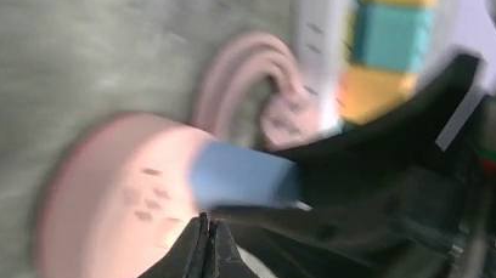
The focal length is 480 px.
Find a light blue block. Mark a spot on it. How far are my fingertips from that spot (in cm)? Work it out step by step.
Where the fingertips would meet: pixel (210, 229), depth ≈ 14.9 cm
Light blue block: pixel (392, 41), depth ≈ 29.8 cm
Ahead = object depth − fingertip depth = 29.8 − 14.9 = 14.9 cm
Right of the fingertips ≈ 10.8 cm
Down from the fingertips ≈ -10.0 cm
Total distance = √(ahead² + right² + down²) = √(14.9² + 10.8² + (-10.0)²) = 20.9 cm
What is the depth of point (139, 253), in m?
0.21
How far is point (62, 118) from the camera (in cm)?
19.0
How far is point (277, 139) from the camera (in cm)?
30.4
